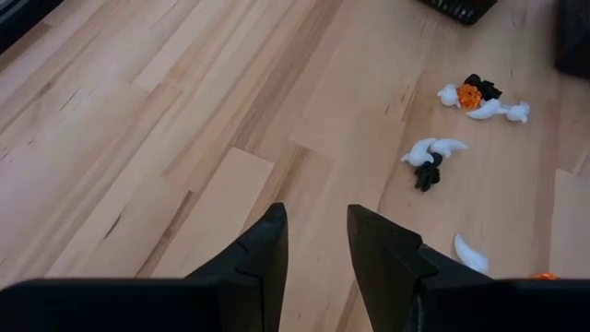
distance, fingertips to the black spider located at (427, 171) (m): 0.174
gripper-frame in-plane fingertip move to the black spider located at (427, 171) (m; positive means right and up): 0.099, -0.033
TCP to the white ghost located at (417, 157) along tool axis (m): 0.149
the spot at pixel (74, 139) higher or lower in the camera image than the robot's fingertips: higher
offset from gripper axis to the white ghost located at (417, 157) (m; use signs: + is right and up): 0.093, -0.023
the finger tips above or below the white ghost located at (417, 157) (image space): below
